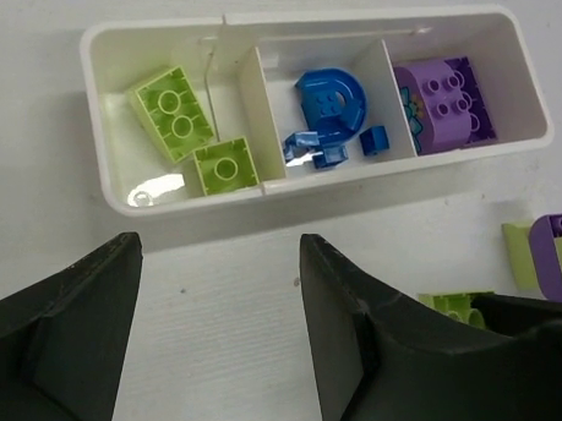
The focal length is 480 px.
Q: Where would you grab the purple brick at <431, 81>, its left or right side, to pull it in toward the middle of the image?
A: Left
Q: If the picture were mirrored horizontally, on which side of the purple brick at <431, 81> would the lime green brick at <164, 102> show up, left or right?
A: Right
